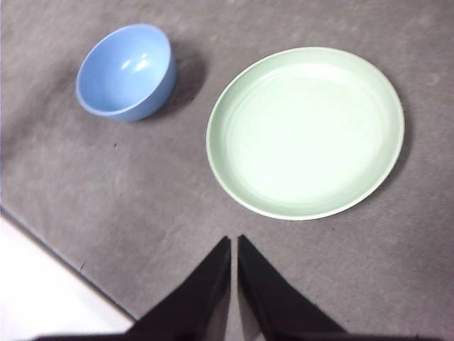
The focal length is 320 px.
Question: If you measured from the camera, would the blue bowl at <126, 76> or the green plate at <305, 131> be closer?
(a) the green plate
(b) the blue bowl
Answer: (a)

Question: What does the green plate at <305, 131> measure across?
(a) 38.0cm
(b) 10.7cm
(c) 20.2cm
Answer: (c)

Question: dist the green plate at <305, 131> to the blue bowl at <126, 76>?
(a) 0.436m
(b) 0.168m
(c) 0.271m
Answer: (c)

